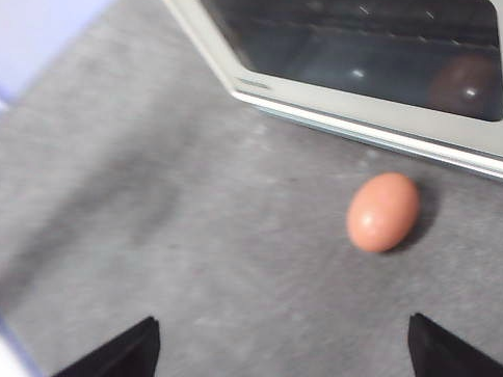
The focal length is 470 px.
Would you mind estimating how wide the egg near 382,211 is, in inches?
1.7
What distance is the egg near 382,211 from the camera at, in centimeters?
31.1
